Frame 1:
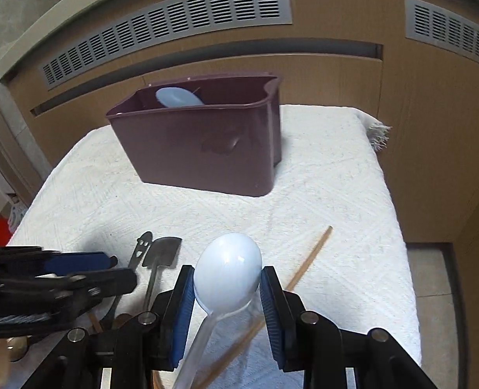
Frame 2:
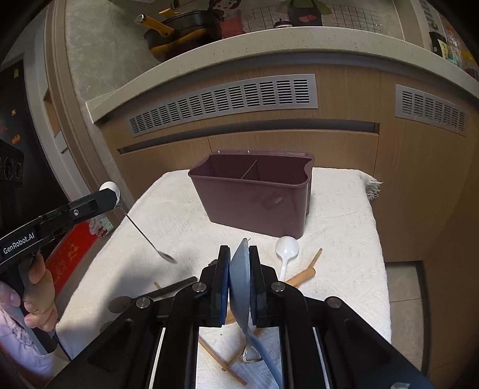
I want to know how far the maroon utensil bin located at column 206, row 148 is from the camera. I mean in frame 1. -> 22.2 cm
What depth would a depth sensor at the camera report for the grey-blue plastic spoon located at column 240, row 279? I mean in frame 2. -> 8.9 cm
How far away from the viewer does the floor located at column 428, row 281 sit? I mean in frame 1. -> 59.2 cm
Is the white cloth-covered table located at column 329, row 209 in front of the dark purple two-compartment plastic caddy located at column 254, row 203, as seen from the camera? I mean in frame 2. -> No
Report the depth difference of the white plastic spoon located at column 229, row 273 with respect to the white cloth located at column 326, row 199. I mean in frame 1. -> -10.9 cm
